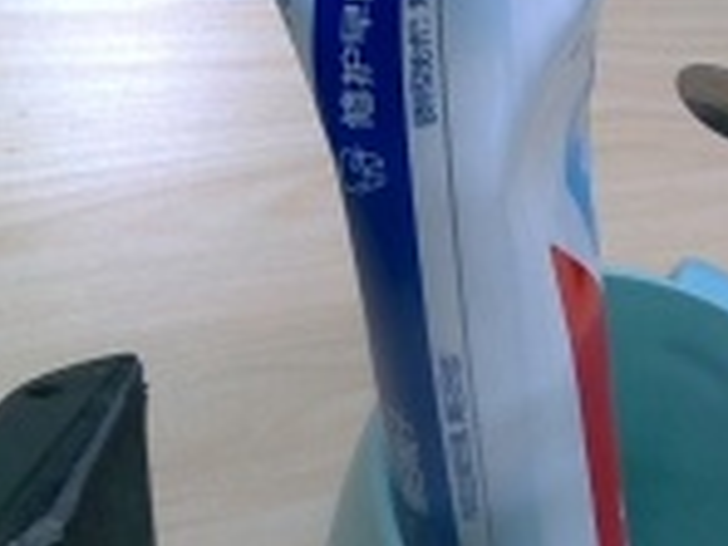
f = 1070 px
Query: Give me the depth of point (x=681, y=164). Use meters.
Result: That's 0.379 m.
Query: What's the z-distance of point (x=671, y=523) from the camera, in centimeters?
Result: 19.6 cm.
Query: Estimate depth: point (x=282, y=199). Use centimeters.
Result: It's roughly 31.1 cm from the lens.
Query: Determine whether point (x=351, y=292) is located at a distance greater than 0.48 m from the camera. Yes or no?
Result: No
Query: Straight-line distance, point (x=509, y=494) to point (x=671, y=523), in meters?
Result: I get 0.088 m.
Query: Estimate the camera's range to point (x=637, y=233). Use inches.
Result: About 13.6 in.
